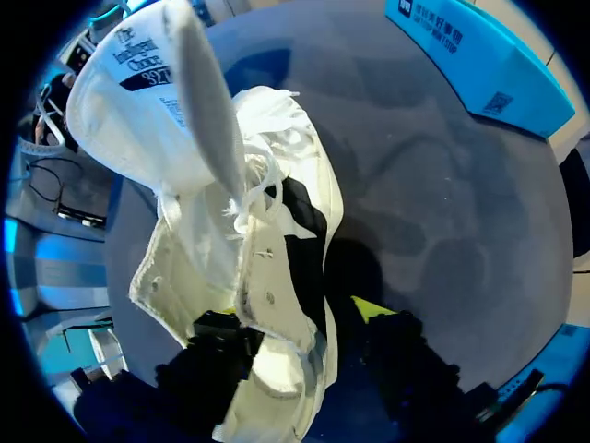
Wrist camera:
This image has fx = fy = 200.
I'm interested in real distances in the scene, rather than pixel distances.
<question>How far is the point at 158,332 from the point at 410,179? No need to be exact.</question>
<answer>Straight line: 36 cm.</answer>
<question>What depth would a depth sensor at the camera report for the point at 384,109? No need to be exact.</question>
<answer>About 18 cm from the camera.</answer>
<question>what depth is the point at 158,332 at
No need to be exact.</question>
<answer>The camera is 18 cm from the point at 158,332.</answer>
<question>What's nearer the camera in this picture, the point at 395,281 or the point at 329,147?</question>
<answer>It's the point at 395,281.</answer>
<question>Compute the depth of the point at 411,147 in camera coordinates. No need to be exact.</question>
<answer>Maybe 17 cm.</answer>
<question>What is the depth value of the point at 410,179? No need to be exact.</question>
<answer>16 cm.</answer>
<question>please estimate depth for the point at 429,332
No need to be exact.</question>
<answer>14 cm, roughly.</answer>
